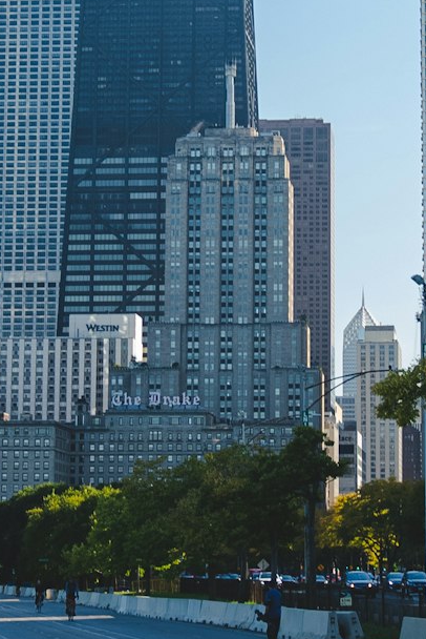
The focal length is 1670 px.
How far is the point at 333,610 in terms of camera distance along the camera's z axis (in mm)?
59636

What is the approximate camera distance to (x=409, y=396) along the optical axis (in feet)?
149

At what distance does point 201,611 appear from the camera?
78.5m

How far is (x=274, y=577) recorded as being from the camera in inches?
3005

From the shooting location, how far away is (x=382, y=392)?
4606 cm

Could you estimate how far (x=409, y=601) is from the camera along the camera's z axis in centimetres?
6109

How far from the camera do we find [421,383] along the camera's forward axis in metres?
45.0
